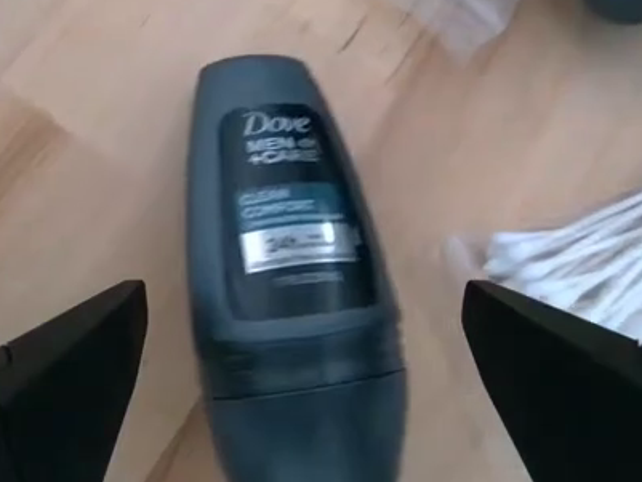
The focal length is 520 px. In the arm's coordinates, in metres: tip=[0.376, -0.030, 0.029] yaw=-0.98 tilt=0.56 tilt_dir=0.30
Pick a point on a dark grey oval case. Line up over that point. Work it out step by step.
Dark grey oval case: at (296, 260)
Spot straight below the gripper: (309, 307)
Offset right in the image ≈ -0.004 m
Offset up in the image ≈ 0.010 m
Image right, in the arm's axes = (cos(yaw), sin(yaw)) = (cos(-0.98), sin(-0.98)) = (0.557, -0.830)
Image up, in the arm's axes = (-sin(yaw), cos(yaw)) = (0.830, 0.557)
Move = offset right · image right + offset up · image up = -0.004 · (0.557, -0.830) + 0.010 · (0.830, 0.557) = (0.006, 0.009) m
Target = tip + move = (0.376, -0.030) + (0.006, 0.009) = (0.382, -0.021) m
Length of the move = √(0.006² + 0.009²) = 0.011 m
Lined up before the move (within 0.02 m)? 0.011 < 0.02, so yes
